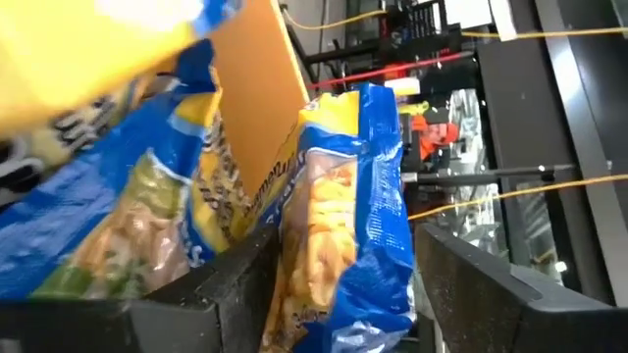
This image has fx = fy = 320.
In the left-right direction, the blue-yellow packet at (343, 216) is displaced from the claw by 0.2 centimetres left.
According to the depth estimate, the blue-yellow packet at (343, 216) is 9.2 centimetres from the camera.
